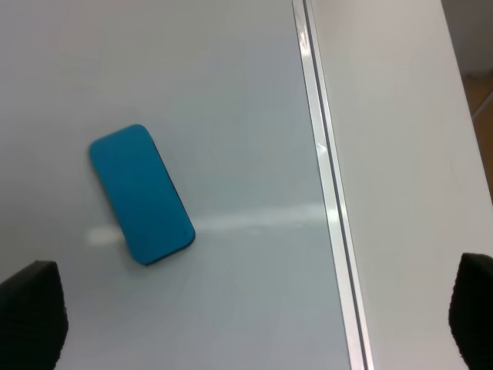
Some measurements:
> Where does the whiteboard at (204, 72) sit laterally compared with the fingertips?
1.3 in left
> Distance the end effector must still advance to draw even with the whiteboard at (204, 72)?
13.3 in
